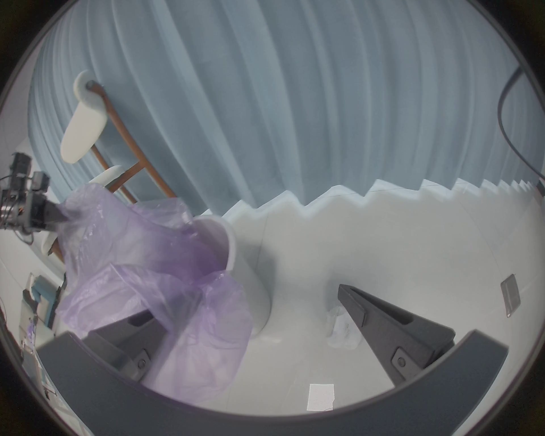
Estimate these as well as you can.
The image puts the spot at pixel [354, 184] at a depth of 0.457 m.
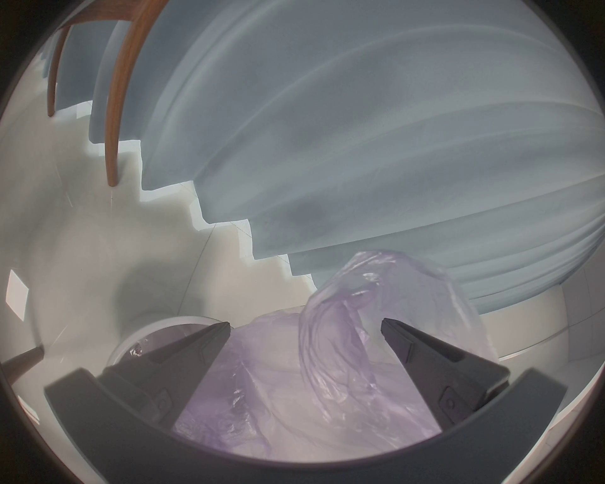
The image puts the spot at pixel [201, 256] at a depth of 0.413 m.
